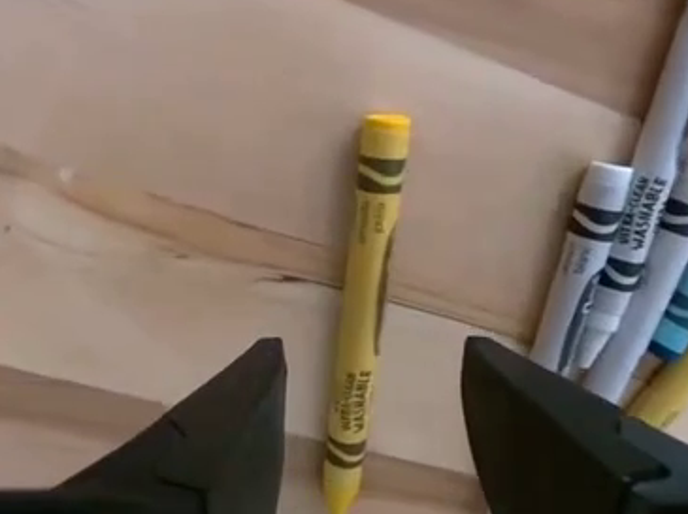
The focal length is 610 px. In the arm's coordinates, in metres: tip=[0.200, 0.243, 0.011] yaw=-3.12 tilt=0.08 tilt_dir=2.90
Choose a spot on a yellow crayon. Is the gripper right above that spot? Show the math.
Yellow crayon: at (362, 322)
Going straight down, the gripper lands at: (372, 321)
Error right in the picture ~ -0.002 m
Error up in the picture ~ 0.000 m
Picture right, in the arm's axes = (cos(yaw), sin(yaw)) = (cos(-3.12), sin(-3.12)) = (-1.000, -0.022)
Picture up, in the arm's axes = (-sin(yaw), cos(yaw)) = (0.022, -1.000)
Move = error right * picture right + error up * picture up = -0.002 * (-1.000, -0.022) + 0.000 * (0.022, -1.000) = (0.002, 0.000) m
New position = tip + move = (0.200, 0.243) + (0.002, 0.000) = (0.202, 0.243) m
Distance to move = sqrt(0.002**2 + 0.000**2) = 0.002 m
Lined up (within 0.02 m)? 0.002 < 0.02, so yes
